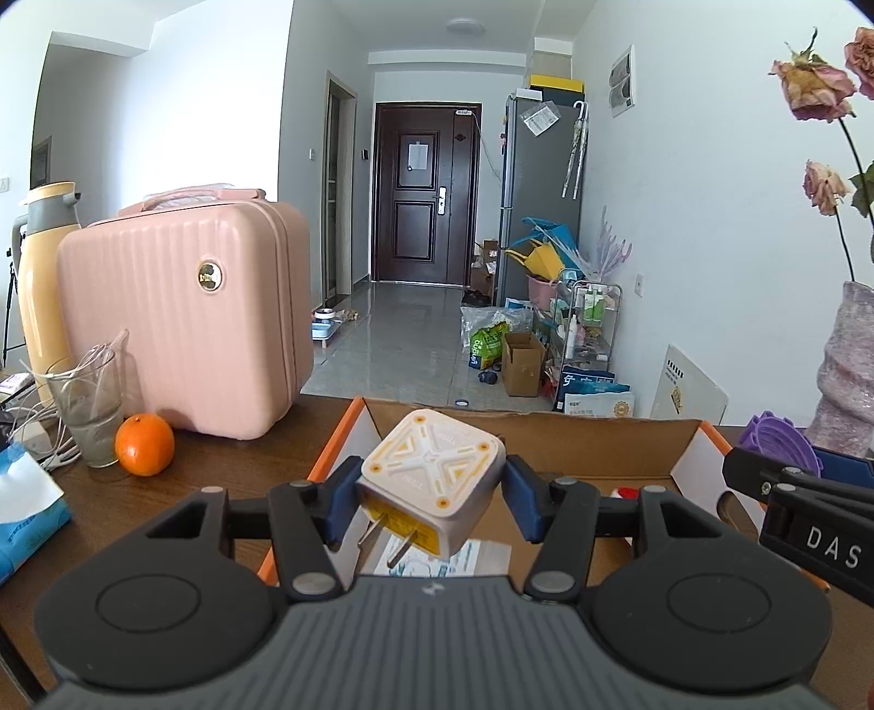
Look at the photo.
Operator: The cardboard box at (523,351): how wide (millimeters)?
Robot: ~218 millimeters
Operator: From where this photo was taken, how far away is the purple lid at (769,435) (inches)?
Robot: ~5.8 inches
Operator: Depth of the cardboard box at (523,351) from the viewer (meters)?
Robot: ~2.111 meters
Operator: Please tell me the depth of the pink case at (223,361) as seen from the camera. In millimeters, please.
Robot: ~341 millimeters
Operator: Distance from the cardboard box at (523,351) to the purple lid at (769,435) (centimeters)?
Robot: ~199.0 centimeters
